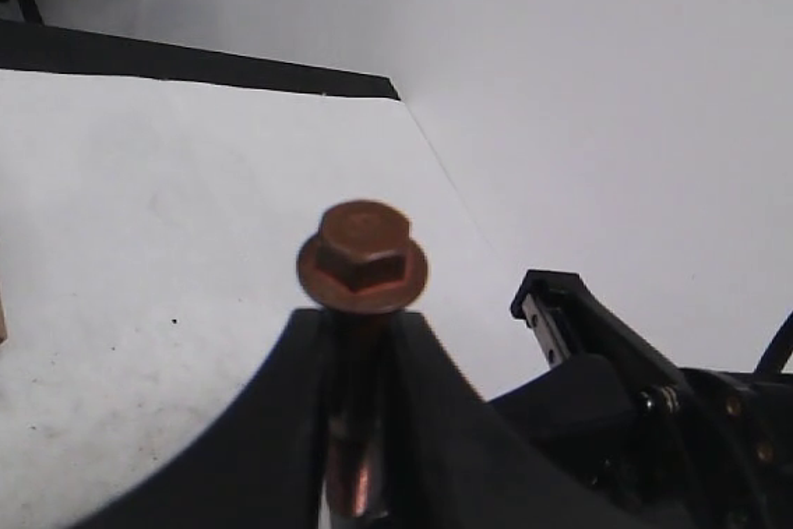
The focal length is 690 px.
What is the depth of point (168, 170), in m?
0.560
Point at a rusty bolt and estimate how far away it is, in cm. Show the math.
Location: (363, 267)
Opposite edges: (299, 257), (425, 257)
Apparent span = 425 - 299 = 126 px
Real span ≈ 1.9 cm
Depth = focal length × real span / apparent span = 690 × 1.9 / 126 = 10.4 cm
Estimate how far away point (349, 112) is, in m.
0.802
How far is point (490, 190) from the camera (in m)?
0.832
